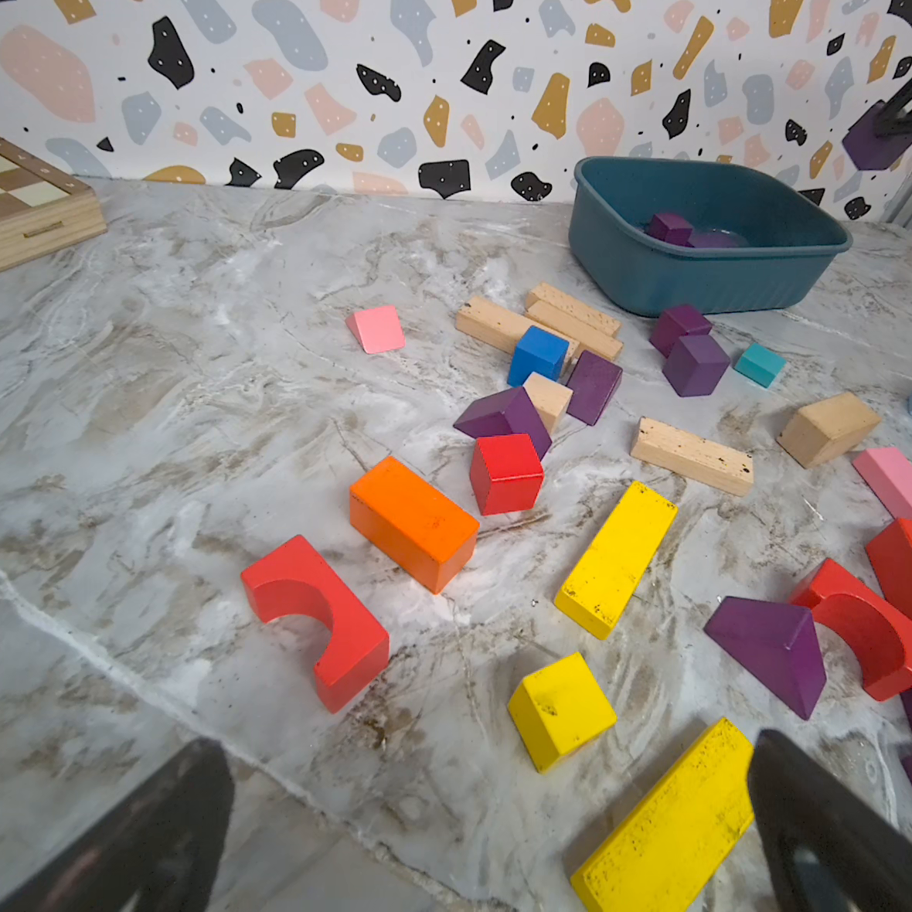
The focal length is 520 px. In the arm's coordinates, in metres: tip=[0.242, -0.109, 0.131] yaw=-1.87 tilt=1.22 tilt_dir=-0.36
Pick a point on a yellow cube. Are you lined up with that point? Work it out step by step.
Yellow cube: pixel (563, 713)
Where the gripper would land if it went straight down: (429, 862)
Error right in the image: about 0.043 m
Error up in the image: about 0.040 m
Image right, in the arm's axes = (cos(yaw), sin(yaw)) = (cos(-1.87), sin(-1.87)) = (-0.295, -0.956)
Image up, in the arm's axes = (-sin(yaw), cos(yaw)) = (0.956, -0.295)
Move = error right * image right + error up * image up = 0.043 * (-0.295, -0.956) + 0.040 * (0.956, -0.295) = (0.026, -0.053) m
Goal = tip + move = (0.242, -0.109) + (0.026, -0.053) = (0.268, -0.162) m
Distance to move = sqrt(0.026^2 + (-0.053)^2) = 0.059 m
Lined up (within 0.02 m)? 0.059 >= 0.02, so no
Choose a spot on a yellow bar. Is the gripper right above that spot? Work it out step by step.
Yellow bar: pixel (599, 588)
Where the gripper would land if it went straight down: (429, 862)
Error right in the image: about 0.070 m
Error up in the image: about 0.098 m
Image right, in the arm's axes = (cos(yaw), sin(yaw)) = (cos(-1.87), sin(-1.87)) = (-0.295, -0.956)
Image up, in the arm's axes = (-sin(yaw), cos(yaw)) = (0.956, -0.295)
Move = error right * image right + error up * image up = 0.070 * (-0.295, -0.956) + 0.098 * (0.956, -0.295) = (0.073, -0.096) m
Goal = tip + move = (0.242, -0.109) + (0.073, -0.096) = (0.315, -0.205) m
Distance to move = sqrt(0.073^2 + (-0.096)^2) = 0.121 m
Lined up (within 0.02 m)? 0.121 >= 0.02, so no
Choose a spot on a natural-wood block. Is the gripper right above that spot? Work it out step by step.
Natural-wood block: pixel (831, 423)
Where the gripper would land if it went straight down: (429, 862)
Error right in the image: about 0.242 m
Error up in the image: about 0.221 m
Image right, in the arm's axes = (cos(yaw), sin(yaw)) = (cos(-1.87), sin(-1.87)) = (-0.295, -0.956)
Image up, in the arm's axes = (-sin(yaw), cos(yaw)) = (0.956, -0.295)
Move = error right * image right + error up * image up = 0.242 * (-0.295, -0.956) + 0.221 * (0.956, -0.295) = (0.140, -0.297) m
Goal = tip + move = (0.242, -0.109) + (0.140, -0.297) = (0.382, -0.406) m
Distance to move = sqrt(0.140^2 + (-0.297)^2) = 0.328 m
Lined up (within 0.02 m)? 0.328 >= 0.02, so no
